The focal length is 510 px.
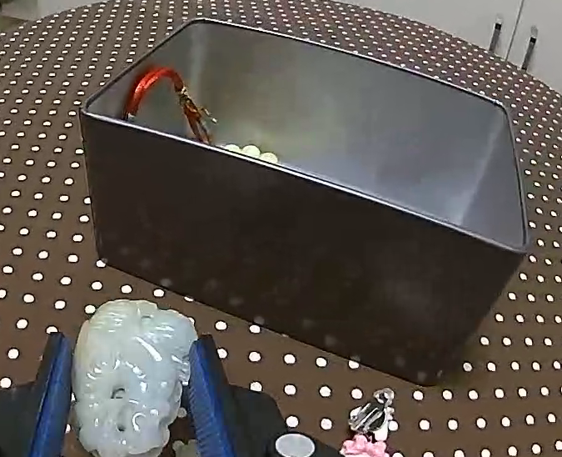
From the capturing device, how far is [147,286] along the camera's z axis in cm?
18.5

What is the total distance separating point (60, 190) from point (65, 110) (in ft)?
0.230

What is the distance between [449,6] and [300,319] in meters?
0.859

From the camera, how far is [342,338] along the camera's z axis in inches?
6.76

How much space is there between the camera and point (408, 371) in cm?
17.2

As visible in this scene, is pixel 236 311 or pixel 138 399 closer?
pixel 138 399

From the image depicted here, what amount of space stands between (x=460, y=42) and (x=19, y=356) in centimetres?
42.9

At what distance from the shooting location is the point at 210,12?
0.387m

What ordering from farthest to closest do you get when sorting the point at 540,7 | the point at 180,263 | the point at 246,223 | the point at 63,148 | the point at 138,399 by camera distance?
the point at 540,7 → the point at 63,148 → the point at 180,263 → the point at 246,223 → the point at 138,399

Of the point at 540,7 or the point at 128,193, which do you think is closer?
the point at 128,193

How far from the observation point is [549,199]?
10.71 inches

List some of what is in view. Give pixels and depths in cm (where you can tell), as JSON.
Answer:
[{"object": "red bangle", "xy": [155, 87]}, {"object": "dark metal box", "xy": [295, 179], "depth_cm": 13.7}, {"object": "crystal charm", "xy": [370, 411], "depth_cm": 15.6}, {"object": "pale green jade pendant", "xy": [124, 387], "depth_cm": 11.0}]

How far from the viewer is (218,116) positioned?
0.238m

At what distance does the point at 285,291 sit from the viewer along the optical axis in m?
0.166

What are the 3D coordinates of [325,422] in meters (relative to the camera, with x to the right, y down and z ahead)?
(0.017, 0.062, 0.159)

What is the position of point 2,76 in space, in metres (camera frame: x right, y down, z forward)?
(-0.172, -0.099, 0.281)

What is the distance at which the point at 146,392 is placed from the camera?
0.111 meters

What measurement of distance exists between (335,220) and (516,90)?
1.022ft
